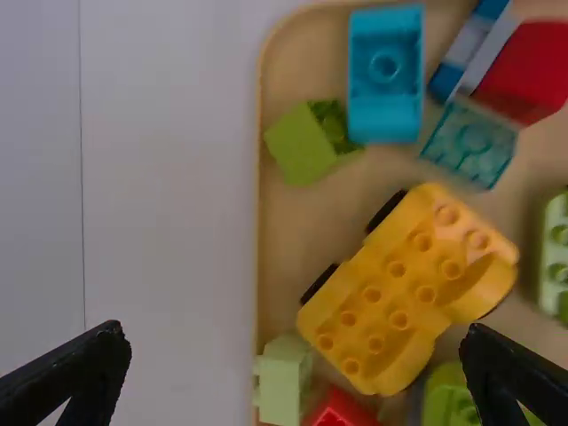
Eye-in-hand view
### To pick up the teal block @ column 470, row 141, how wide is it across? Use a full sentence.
The span of the teal block @ column 470, row 141 from edge to edge is 1.4 inches.

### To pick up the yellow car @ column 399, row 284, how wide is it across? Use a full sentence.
The span of the yellow car @ column 399, row 284 from edge to edge is 2.1 inches.

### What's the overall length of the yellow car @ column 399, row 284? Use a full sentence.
The true length of the yellow car @ column 399, row 284, not its pixel size, is 3.8 inches.

